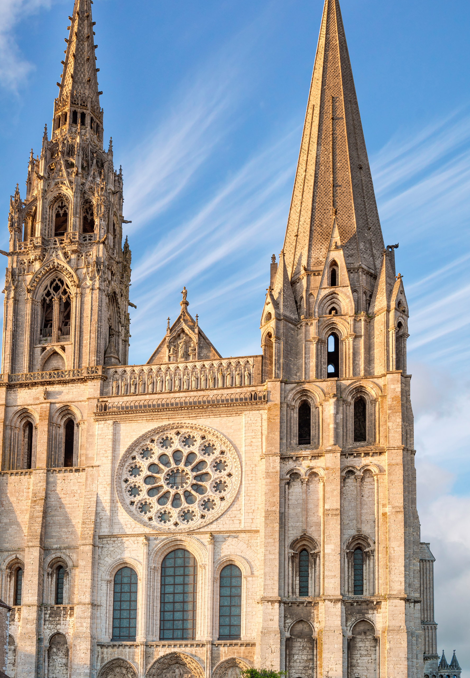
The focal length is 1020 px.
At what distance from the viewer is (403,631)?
4243 cm

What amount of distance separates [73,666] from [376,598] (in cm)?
1356

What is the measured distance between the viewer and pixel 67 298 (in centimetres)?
5312

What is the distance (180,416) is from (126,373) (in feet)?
12.2

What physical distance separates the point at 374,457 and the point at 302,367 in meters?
5.58

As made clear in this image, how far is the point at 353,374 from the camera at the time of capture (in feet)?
156

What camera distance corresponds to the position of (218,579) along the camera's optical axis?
150ft

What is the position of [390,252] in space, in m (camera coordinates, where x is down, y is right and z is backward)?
(-4.31, 7.70, -50.91)

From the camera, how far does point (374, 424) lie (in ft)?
152

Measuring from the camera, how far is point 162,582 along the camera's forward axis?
46464 millimetres

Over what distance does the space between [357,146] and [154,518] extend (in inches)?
886

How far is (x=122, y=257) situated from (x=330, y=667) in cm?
2534

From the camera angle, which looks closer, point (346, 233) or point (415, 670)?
point (415, 670)

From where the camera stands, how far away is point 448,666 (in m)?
76.0

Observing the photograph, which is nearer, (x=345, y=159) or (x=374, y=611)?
(x=374, y=611)

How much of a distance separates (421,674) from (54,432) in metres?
20.1

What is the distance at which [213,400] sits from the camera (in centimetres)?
4809

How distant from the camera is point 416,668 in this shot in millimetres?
42953

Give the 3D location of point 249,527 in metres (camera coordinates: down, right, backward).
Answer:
(8.44, 0.64, -45.83)

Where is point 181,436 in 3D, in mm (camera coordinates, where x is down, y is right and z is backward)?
(4603, -2533, -48345)
